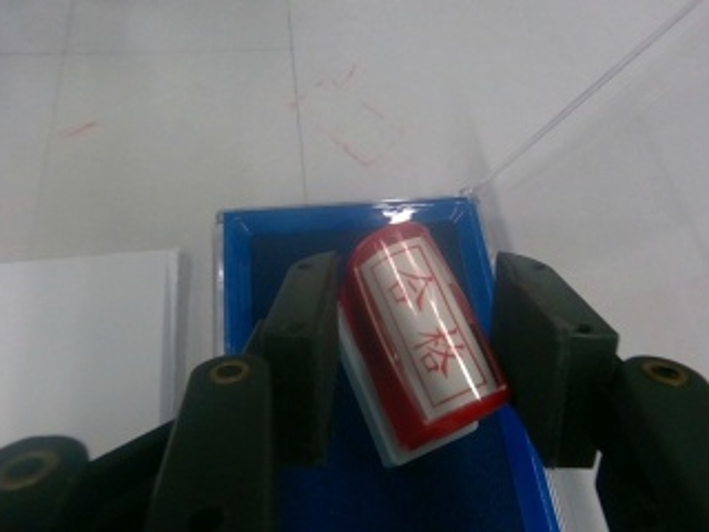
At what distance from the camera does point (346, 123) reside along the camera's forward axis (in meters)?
0.193

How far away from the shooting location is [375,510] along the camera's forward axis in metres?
0.120

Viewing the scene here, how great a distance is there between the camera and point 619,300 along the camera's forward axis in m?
0.165

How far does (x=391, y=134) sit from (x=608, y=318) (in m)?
0.106

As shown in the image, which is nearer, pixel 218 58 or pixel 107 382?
pixel 107 382

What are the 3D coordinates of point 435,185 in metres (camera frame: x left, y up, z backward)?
(-0.031, 0.031, -0.182)

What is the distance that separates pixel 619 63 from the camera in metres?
0.219

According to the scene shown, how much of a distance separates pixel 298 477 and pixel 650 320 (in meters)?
0.129

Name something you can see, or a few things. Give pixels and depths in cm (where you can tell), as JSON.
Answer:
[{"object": "red stamp", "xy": [419, 333]}, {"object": "blue ink-pad tray", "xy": [242, 238], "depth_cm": 15.0}]

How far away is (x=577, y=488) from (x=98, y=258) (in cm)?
16.4

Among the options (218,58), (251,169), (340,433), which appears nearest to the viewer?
(340,433)

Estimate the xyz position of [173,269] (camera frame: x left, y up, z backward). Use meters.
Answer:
(0.057, -0.001, -0.155)

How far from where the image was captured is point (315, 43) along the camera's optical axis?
21.1 cm

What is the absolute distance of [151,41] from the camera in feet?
0.672

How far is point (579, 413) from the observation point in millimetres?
71

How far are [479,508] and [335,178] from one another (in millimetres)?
119

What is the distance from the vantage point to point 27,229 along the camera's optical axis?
0.539ft

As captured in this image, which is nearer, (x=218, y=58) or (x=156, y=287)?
(x=156, y=287)
